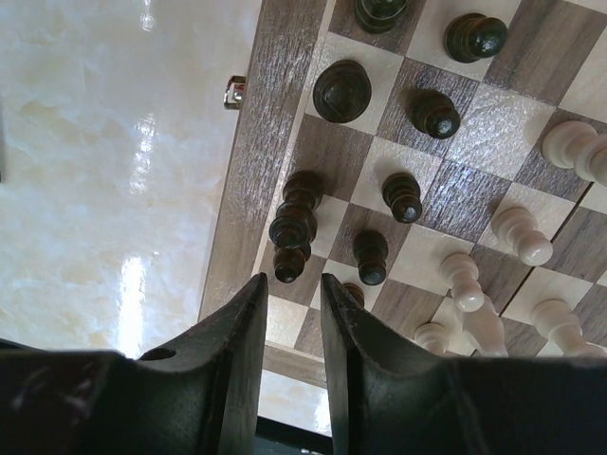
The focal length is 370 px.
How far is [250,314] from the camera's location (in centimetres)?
9.9

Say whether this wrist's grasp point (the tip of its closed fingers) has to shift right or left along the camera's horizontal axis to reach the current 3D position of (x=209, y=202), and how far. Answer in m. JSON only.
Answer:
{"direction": "left", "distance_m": 0.047}

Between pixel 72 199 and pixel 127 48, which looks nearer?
pixel 127 48

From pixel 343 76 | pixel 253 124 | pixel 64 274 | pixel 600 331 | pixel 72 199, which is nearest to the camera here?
pixel 343 76

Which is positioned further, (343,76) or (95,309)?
(95,309)

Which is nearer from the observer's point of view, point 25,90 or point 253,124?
point 253,124

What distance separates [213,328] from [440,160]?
111 millimetres

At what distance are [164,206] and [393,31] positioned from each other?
0.142 meters

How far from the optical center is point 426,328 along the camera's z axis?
0.603 ft

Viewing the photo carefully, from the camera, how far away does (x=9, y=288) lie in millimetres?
246

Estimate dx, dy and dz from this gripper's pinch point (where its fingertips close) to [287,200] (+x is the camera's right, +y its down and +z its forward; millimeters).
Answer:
(-2, -32, -1)

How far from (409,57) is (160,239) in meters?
0.160

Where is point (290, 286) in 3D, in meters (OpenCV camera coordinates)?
(-0.006, 0.028, 0.187)

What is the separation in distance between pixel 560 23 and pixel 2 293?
1.102ft

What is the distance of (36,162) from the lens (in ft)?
0.661

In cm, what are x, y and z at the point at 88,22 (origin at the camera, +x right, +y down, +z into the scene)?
(-9.7, -9.4, 16.6)

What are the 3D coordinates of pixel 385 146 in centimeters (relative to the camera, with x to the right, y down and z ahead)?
(3.3, -3.4, 15.1)

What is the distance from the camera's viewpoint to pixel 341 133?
0.151m

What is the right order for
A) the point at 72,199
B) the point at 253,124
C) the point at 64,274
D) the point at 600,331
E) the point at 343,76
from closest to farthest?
the point at 343,76 → the point at 253,124 → the point at 600,331 → the point at 72,199 → the point at 64,274

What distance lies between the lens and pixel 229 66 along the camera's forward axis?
0.168 metres

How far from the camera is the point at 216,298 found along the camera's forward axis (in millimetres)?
198

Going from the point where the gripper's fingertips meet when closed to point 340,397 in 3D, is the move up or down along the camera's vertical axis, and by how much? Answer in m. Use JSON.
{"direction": "down", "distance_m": 0.017}

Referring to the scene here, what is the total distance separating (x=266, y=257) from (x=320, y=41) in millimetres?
98

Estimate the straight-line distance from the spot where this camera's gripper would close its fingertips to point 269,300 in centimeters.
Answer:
4.9

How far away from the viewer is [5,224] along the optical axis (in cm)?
22.3

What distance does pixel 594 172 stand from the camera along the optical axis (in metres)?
0.116

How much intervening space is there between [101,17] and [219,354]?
16.9 centimetres
